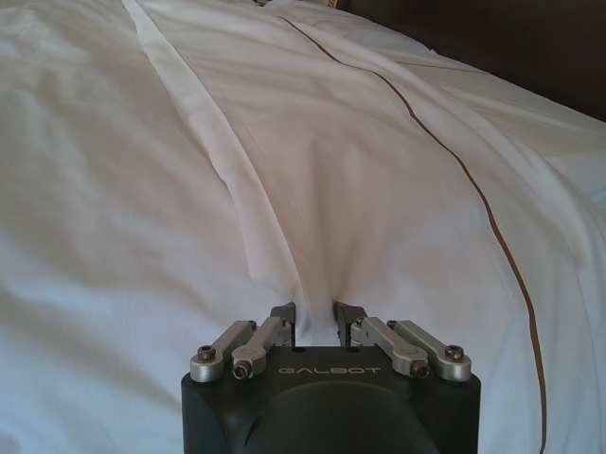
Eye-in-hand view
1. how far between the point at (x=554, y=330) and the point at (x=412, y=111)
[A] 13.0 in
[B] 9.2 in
B
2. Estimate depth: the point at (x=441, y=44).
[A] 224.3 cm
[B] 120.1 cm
B
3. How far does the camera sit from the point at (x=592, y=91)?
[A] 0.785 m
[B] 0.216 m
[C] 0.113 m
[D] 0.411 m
A
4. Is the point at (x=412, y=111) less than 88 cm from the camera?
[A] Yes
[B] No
A
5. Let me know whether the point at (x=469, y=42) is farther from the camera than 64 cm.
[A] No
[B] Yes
B
